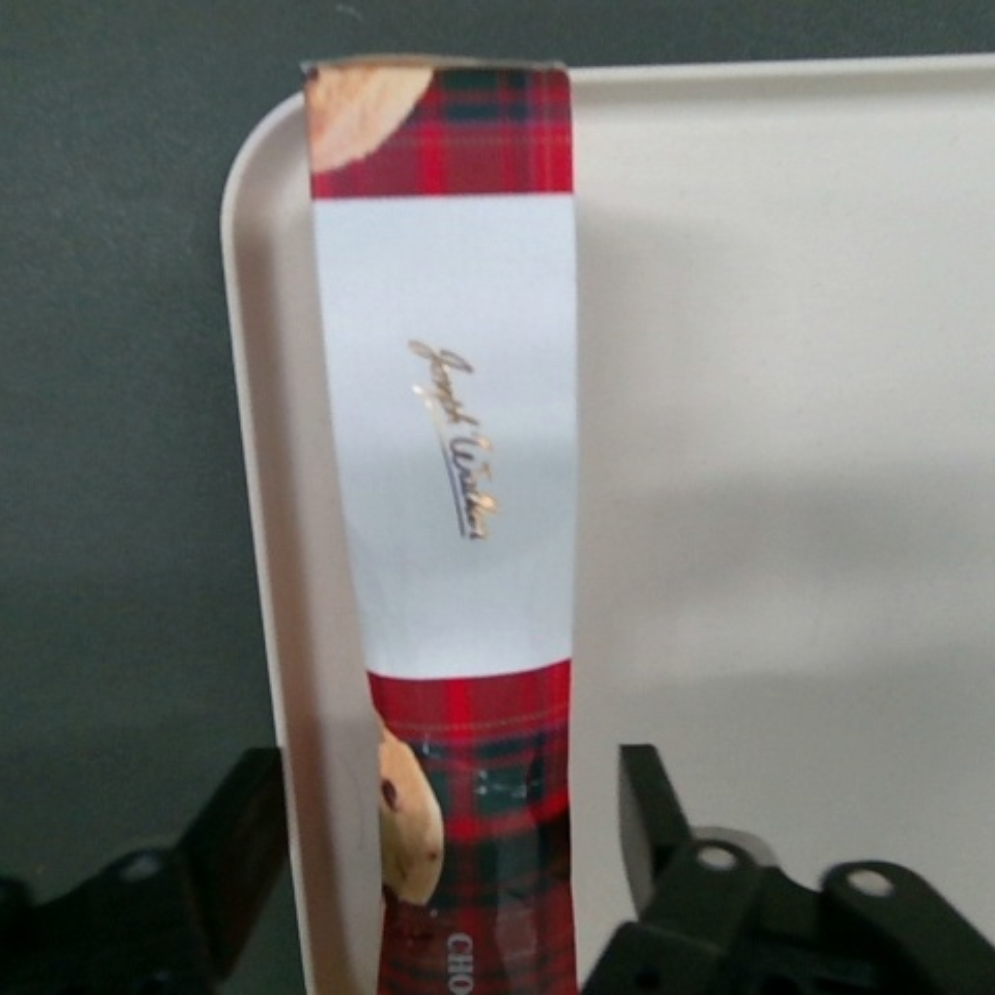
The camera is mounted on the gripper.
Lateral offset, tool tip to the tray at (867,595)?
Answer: About 11.5 centimetres to the right, I think.
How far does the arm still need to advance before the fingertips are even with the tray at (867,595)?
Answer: About 6.4 centimetres along the axis.
